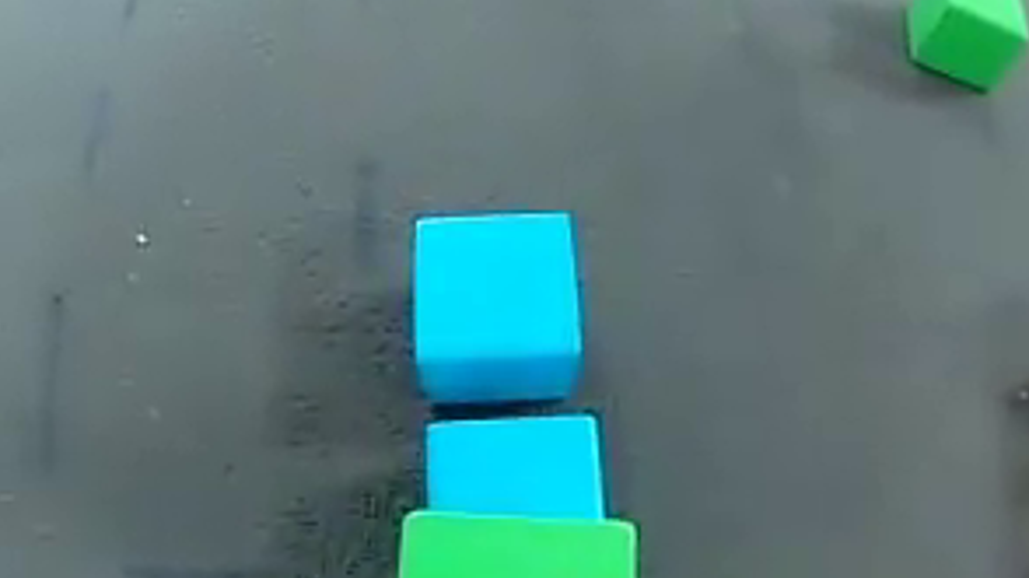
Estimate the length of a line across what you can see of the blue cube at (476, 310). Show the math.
Physical size ~ 3.0 cm
Edges: (414, 310), (579, 310)
Size in pixels = 579 - 414 = 165 px
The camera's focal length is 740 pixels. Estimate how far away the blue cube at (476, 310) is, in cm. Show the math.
Distance = focal length * physical size / size in pixels = 740 * 3.0 / 165 = 13.5 cm
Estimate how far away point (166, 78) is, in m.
0.20
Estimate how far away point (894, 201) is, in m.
0.18
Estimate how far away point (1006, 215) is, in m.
0.18
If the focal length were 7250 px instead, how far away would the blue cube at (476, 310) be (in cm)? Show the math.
Distance = focal length * physical size / size in pixels = 7250 * 3.0 / 165 = 131.8 cm
